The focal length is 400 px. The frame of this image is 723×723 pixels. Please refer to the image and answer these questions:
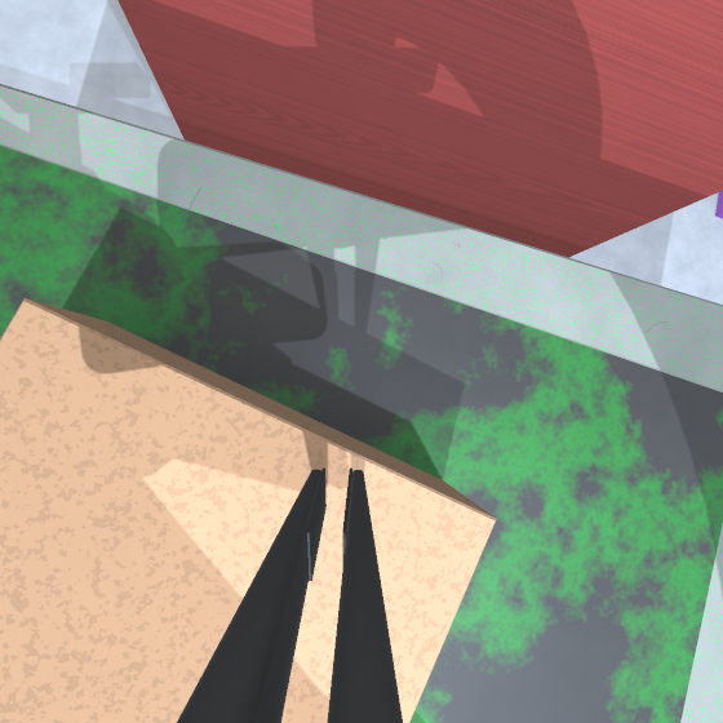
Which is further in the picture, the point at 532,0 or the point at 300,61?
the point at 300,61

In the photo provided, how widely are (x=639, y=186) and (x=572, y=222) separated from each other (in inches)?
5.98

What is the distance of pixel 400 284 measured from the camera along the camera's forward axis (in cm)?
18.7

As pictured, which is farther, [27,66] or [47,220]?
[27,66]

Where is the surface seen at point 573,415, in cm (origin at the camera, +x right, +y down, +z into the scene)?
(10.7, 2.7, 19.9)

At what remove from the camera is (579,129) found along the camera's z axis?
1.773 ft

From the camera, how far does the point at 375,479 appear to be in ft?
0.42

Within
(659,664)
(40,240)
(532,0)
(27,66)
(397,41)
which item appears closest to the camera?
(40,240)

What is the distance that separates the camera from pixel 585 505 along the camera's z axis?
0.20 meters

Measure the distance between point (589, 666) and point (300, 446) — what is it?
7.62 inches

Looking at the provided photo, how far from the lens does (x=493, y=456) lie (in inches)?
7.53

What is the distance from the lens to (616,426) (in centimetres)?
20.3

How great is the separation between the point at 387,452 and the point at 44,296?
15.9cm

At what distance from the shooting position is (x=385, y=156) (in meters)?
0.70

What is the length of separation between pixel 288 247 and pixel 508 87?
485 mm

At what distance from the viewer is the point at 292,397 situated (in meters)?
0.18

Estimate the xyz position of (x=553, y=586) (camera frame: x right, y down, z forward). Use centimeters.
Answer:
(9.4, 11.0, 19.4)
